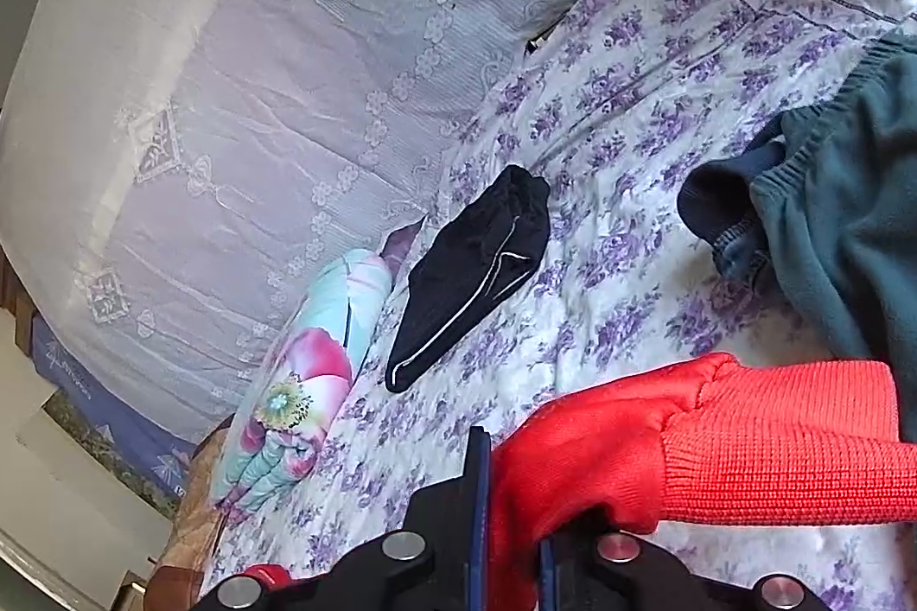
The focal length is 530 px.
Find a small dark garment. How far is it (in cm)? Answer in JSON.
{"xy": [471, 264], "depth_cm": 60.8}
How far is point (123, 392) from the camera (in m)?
1.180
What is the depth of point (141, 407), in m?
1.209
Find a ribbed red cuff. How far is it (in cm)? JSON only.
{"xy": [792, 455], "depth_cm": 8.4}
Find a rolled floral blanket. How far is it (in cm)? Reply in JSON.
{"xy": [307, 376], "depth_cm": 72.9}
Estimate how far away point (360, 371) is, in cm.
81.1
